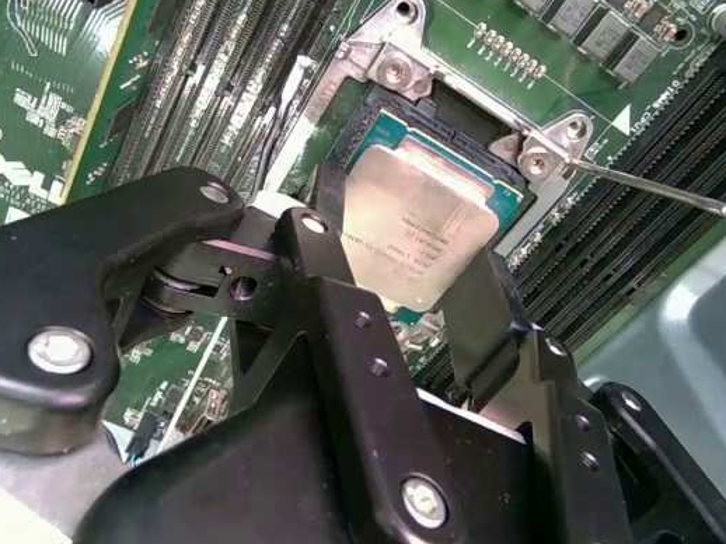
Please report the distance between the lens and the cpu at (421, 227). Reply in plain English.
That's 14.9 centimetres.

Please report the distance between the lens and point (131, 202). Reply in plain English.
Approximately 9.1 centimetres.

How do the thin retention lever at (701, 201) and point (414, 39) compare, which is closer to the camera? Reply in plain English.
The thin retention lever at (701, 201) is closest.

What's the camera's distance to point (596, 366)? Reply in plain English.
Approximately 19.4 centimetres.

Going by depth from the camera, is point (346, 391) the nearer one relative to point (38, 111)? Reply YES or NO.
YES

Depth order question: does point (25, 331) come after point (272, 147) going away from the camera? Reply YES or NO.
NO

